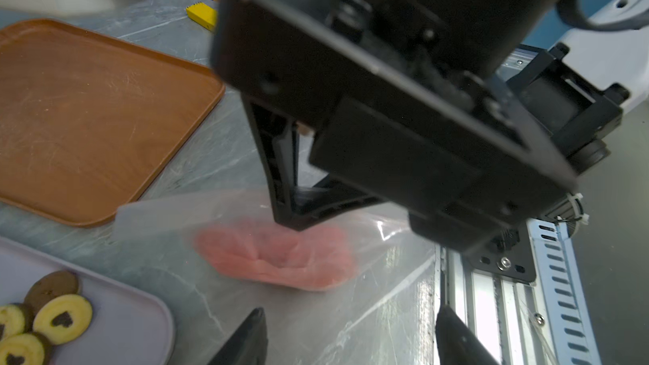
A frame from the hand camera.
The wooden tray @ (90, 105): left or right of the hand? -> left
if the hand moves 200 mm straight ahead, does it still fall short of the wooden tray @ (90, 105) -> yes
